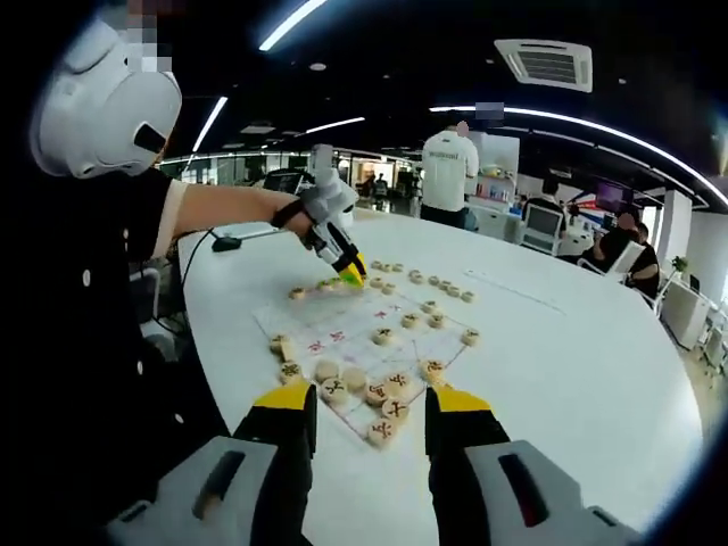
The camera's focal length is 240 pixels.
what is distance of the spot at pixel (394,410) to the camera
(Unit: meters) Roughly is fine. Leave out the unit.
0.20
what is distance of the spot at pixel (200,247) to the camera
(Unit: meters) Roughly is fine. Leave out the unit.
0.66
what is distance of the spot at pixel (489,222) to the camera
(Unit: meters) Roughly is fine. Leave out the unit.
3.18
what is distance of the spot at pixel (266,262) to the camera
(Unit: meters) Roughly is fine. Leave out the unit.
0.56
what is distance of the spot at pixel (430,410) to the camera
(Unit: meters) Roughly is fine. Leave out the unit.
0.09
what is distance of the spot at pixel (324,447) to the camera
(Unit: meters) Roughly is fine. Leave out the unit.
0.17
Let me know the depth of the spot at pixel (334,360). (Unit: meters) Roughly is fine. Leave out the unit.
0.28
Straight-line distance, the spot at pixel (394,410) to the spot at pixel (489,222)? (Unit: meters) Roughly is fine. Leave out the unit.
3.56
